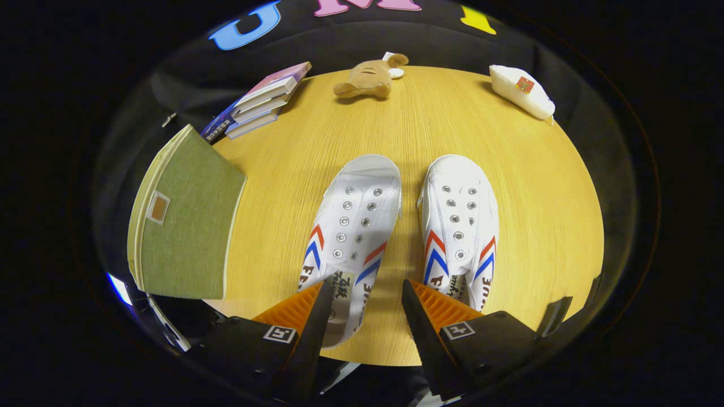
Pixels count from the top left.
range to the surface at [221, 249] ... 9.1 in
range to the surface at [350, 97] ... 12.5 in
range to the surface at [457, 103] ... 11.6 in
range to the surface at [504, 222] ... 7.5 in
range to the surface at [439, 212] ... 6.8 in
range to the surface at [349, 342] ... 6.7 in
